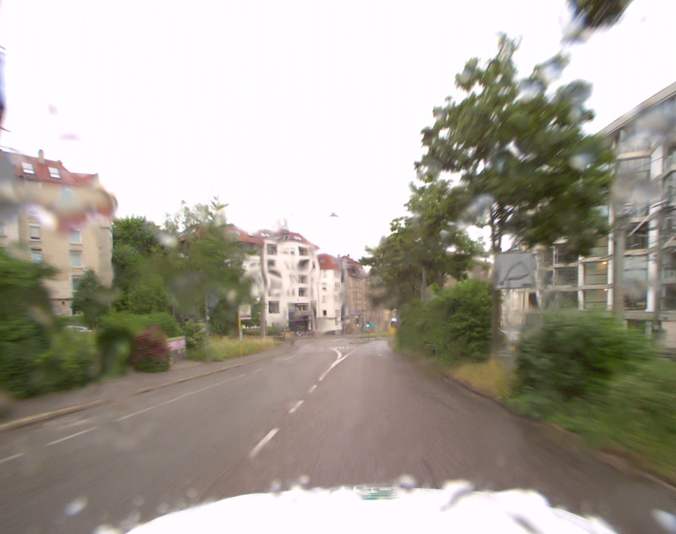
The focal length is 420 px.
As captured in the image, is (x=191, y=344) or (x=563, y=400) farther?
(x=191, y=344)

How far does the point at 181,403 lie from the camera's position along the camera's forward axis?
9856 mm

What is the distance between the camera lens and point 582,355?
635 cm

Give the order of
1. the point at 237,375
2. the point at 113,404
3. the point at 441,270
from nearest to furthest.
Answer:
the point at 113,404, the point at 237,375, the point at 441,270

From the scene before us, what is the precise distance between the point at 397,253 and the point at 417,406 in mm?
13418

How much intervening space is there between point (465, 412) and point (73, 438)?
6.80 metres

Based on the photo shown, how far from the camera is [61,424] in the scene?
314 inches

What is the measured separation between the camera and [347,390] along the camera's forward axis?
11364 millimetres

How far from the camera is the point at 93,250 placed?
198ft

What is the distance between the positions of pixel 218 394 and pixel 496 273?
7.86 meters

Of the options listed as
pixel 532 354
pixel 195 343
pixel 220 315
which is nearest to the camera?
pixel 532 354

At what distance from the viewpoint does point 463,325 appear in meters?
13.9

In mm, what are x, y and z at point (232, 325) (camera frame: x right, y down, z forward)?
(-9397, 5321, 38155)

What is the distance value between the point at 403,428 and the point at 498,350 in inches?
249

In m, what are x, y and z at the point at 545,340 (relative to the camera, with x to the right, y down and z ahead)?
(3.43, 1.20, 6.61)

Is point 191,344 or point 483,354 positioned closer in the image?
point 483,354

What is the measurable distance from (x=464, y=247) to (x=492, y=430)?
48.5 feet

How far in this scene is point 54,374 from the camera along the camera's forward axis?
11.0 m

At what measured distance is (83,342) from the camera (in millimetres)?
15042

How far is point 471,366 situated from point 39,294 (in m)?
11.9

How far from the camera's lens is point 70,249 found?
5859 centimetres

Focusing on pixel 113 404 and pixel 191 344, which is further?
pixel 191 344

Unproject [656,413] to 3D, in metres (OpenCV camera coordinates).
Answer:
(3.60, 1.61, 4.36)
